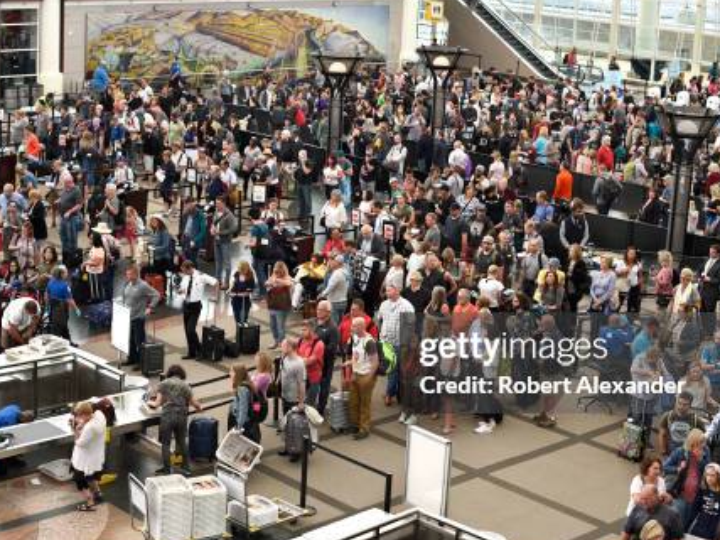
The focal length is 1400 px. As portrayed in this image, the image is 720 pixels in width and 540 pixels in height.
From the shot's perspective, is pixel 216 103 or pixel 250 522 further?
pixel 216 103

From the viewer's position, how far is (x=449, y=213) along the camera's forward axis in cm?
2373

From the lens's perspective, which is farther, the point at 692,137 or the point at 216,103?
the point at 216,103

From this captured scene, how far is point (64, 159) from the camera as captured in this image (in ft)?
101

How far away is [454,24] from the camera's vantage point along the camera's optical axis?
57984 millimetres

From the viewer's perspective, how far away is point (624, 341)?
17.0m

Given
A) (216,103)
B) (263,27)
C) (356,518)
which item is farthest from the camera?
(263,27)

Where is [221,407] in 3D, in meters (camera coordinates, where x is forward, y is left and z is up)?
(17.61, 1.74, -1.73)

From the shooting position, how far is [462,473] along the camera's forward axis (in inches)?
630

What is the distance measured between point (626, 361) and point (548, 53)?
4555cm

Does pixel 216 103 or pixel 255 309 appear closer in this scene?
pixel 255 309

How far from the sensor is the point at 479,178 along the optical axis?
26.6m

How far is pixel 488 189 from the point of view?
85.3 feet

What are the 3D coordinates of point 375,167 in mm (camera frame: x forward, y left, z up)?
(30618, -330, 2222)

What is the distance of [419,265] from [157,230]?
432 centimetres

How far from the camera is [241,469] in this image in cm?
1475

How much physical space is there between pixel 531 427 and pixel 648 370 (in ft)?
6.92

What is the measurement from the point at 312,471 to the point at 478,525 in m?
2.19

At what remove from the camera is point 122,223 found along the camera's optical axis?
79.5ft

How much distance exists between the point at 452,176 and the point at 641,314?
31.7 ft

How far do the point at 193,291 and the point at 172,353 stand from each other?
1094mm

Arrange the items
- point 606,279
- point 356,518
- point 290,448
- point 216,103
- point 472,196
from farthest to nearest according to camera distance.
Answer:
point 216,103 > point 472,196 > point 606,279 > point 290,448 > point 356,518

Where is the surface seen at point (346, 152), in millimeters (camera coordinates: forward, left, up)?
(32905, 317, 2746)
